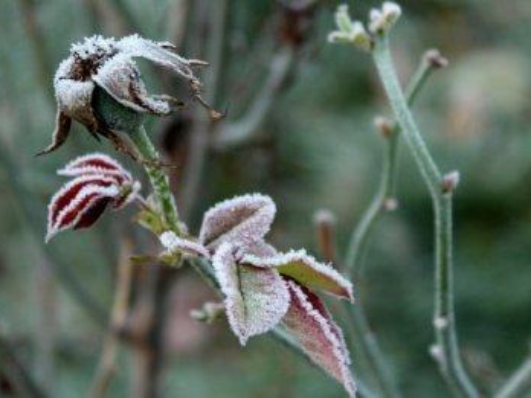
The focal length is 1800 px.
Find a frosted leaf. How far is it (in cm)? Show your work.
Location: (319, 334)
Edges: (287, 282), (354, 395)
Apparent size = √((354 - 287)² + (395 - 282)²) = 131 px
Actual size ≈ 2.4 cm
Distance = focal length · actual size / apparent size = 1800 · 2.4 / 131 = 33.0 cm
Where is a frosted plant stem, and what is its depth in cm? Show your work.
Location: (173, 223)
Edges: (130, 134), (365, 391)
Apparent size = √((365 - 130)² + (391 - 134)²) = 348 px
Actual size ≈ 6.4 cm
Distance = focal length · actual size / apparent size = 1800 · 6.4 / 348 = 33.1 cm
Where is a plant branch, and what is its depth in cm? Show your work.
Location: (385, 180)
Edges: (348, 275), (428, 52)
Apparent size = √((428 - 348)² + (275 - 52)²) = 237 px
Actual size ≈ 5.7 cm
Distance = focal length · actual size / apparent size = 1800 · 5.7 / 237 = 43.3 cm
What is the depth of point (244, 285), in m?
0.324
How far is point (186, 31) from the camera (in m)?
0.599
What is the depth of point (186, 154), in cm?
64.2
